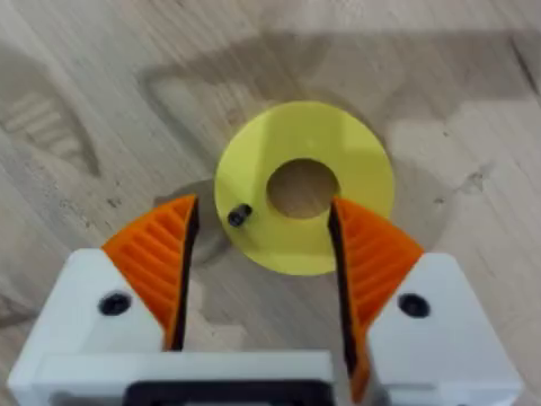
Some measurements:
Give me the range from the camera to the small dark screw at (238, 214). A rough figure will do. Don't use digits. twenty centimetres
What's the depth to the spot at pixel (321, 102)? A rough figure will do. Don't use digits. twenty-one centimetres
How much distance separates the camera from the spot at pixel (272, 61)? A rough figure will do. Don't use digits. twenty centimetres
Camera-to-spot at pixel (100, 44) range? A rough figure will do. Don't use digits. twenty centimetres
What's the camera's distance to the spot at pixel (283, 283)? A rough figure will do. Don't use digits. twenty-four centimetres
